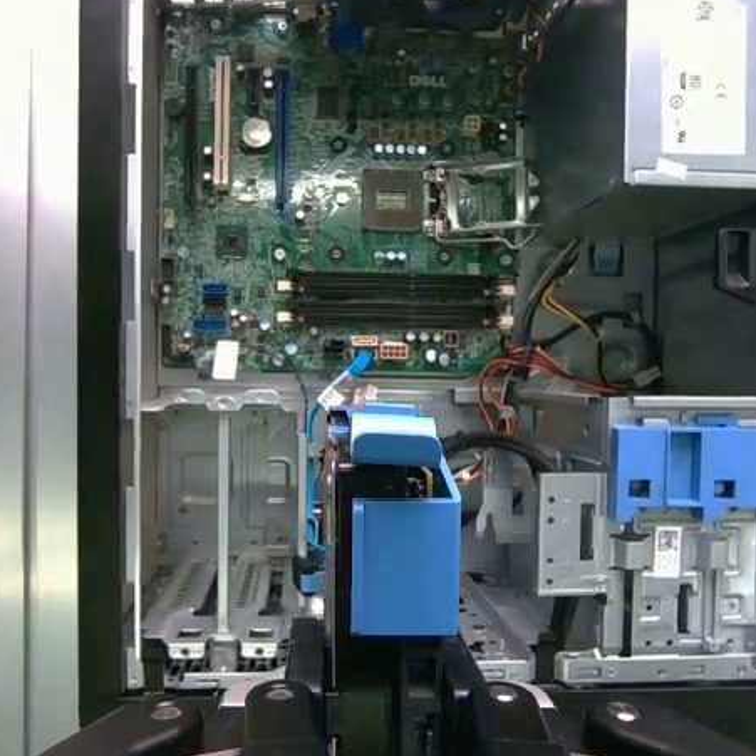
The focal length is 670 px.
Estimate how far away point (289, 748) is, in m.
0.093
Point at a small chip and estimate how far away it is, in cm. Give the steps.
Location: (393, 195)
Opposite edges: (362, 201), (424, 201)
Apparent span = 424 - 362 = 62 px
Physical span ≈ 4.2 cm
Depth = focal length · physical span / apparent span = 670 · 4.2 / 62 = 45.4 cm
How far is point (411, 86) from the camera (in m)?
0.452
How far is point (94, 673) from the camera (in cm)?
29.7
